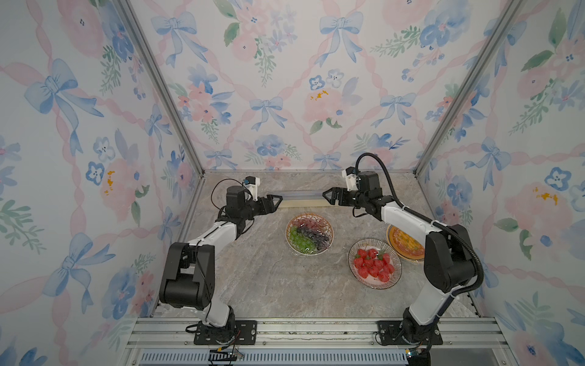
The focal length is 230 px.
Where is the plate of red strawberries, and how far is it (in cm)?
(375, 263), 87.1 cm
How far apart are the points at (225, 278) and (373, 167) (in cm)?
92.9
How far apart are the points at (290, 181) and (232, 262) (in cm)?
49.7
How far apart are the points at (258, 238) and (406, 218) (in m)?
0.61
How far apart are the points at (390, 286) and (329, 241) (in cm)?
27.4
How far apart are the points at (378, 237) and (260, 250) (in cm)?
51.3
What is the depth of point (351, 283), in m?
0.87
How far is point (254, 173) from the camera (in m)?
1.23
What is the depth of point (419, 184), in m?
1.25
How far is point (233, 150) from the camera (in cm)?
117.4
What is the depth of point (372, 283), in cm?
84.5
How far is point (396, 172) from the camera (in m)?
1.23
